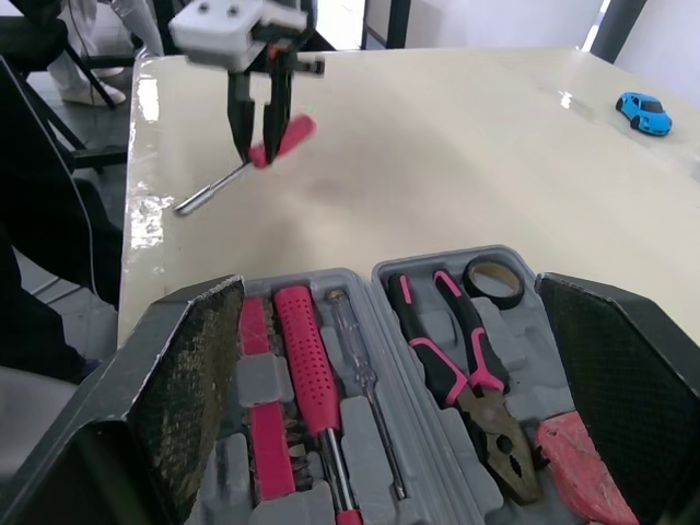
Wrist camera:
Input: Which is the closer of the two, pixel (438, 441) or pixel (151, 166)?
Output: pixel (438, 441)
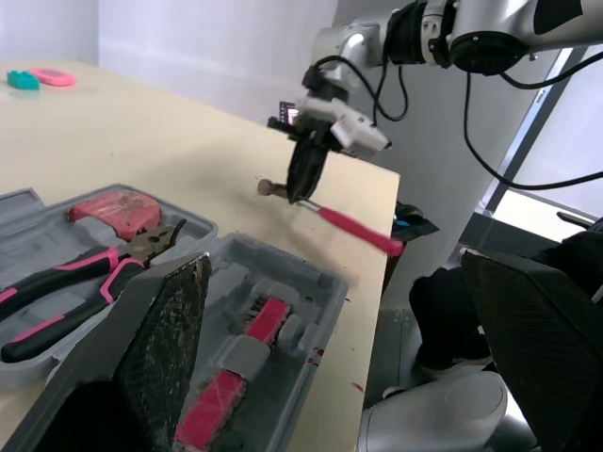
Input: Which is the closer of the two, pixel (308, 314) or pixel (89, 42)?
Output: pixel (308, 314)
